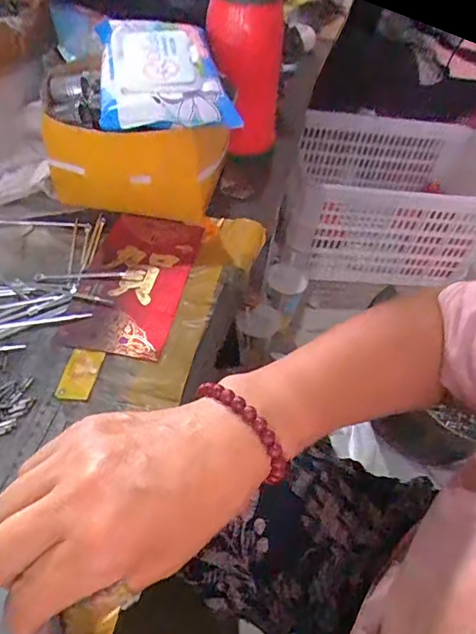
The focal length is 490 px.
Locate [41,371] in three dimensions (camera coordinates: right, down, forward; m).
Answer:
(-0.146, 0.041, 0.362)

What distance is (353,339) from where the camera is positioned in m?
0.331

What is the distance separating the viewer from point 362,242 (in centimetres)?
134.9

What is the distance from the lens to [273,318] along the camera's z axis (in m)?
1.054

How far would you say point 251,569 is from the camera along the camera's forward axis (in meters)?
0.413

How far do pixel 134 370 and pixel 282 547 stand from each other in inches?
7.74

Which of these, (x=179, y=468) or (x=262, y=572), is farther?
(x=262, y=572)

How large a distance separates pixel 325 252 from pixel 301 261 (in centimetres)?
7.2

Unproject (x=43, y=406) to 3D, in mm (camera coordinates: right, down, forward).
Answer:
(-137, 63, 342)

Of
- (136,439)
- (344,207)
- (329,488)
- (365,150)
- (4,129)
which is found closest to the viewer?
(136,439)

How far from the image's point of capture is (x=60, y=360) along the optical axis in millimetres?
371

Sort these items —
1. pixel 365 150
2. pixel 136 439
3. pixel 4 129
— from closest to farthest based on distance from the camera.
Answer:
1. pixel 136 439
2. pixel 4 129
3. pixel 365 150

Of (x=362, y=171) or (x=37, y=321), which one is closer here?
(x=37, y=321)

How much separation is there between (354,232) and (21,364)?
1.096 meters

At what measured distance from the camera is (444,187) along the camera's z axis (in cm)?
206.3

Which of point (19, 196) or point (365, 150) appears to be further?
point (365, 150)

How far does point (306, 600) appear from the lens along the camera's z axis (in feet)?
1.380

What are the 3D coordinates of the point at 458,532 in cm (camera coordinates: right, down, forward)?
(13.6, 13.3, 30.0)

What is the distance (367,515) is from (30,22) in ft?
1.800

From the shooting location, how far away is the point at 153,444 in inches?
9.27

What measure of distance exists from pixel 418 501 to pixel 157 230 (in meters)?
0.370

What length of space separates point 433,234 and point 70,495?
4.396 ft

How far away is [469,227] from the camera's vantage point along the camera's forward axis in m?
1.360
